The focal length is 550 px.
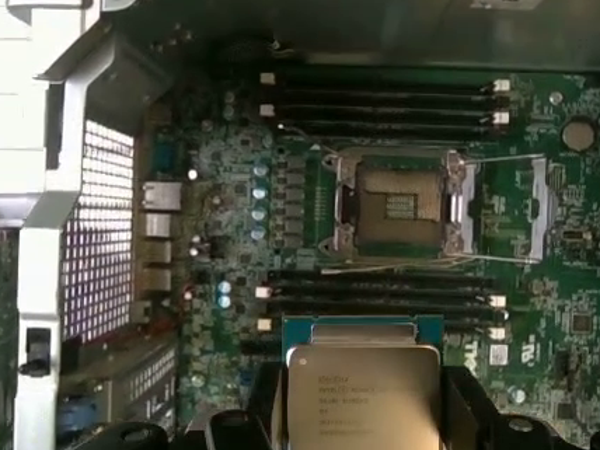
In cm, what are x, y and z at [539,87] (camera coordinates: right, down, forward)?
(15.7, -9.0, 35.6)

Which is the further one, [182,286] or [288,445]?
[182,286]

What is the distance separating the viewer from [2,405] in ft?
1.067

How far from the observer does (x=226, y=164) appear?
0.369 m

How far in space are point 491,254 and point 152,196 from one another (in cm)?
22.0

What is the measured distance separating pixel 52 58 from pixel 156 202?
0.422ft

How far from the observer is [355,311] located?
14.26 inches

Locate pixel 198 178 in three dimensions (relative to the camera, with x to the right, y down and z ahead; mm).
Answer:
(-67, -31, 370)

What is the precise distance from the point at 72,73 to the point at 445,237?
238 millimetres

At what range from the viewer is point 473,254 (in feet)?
1.151

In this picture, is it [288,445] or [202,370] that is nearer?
[288,445]

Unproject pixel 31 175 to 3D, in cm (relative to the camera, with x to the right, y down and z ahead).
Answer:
(-19.3, -3.5, 40.2)

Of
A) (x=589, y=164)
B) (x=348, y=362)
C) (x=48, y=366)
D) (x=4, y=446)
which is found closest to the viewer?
(x=348, y=362)

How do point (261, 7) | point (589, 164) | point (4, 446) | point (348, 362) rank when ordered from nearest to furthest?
point (348, 362) < point (261, 7) < point (4, 446) < point (589, 164)

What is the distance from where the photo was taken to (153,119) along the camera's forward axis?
1.123ft

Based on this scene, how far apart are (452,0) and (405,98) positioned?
0.414 feet

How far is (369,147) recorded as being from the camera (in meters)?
0.360

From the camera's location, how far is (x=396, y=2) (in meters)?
0.237

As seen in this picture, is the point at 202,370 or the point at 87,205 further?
the point at 202,370

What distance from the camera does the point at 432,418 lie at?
13.0cm

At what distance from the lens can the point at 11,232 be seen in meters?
0.353

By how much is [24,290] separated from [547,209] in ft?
0.854

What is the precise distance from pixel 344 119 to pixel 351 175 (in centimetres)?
3.7
